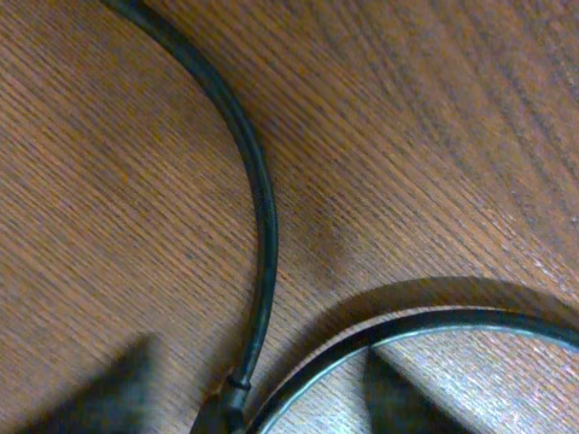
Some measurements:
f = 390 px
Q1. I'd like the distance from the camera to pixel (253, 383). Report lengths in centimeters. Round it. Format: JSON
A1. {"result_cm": 12}

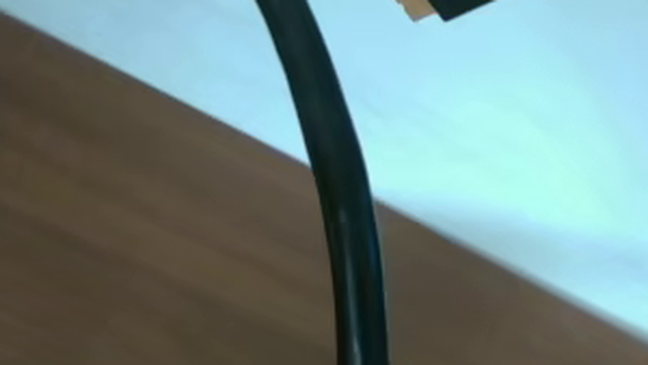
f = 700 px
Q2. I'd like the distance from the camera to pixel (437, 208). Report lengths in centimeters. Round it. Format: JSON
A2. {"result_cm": 67}

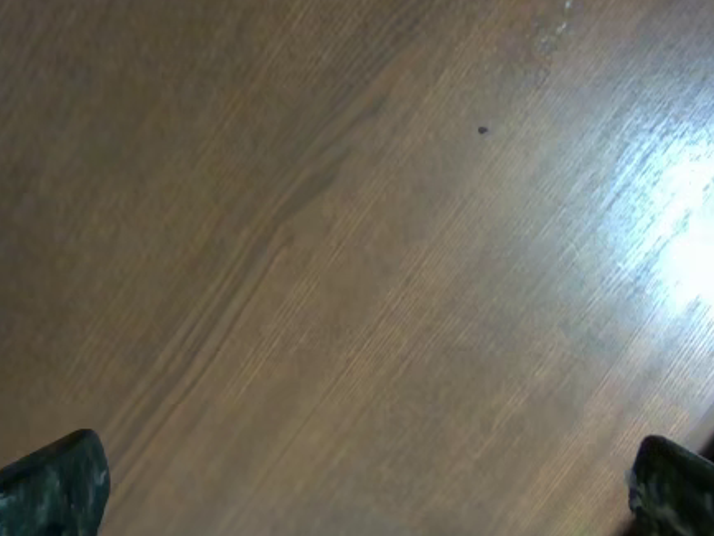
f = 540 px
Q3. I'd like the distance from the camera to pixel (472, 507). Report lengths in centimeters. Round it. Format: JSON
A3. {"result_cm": 36}

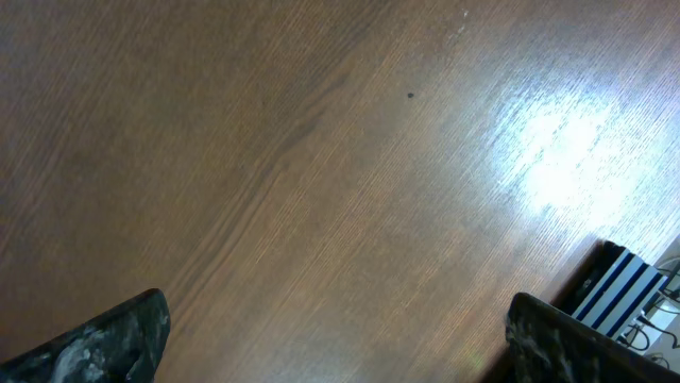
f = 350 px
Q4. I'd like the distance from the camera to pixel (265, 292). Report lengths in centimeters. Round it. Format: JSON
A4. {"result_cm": 34}

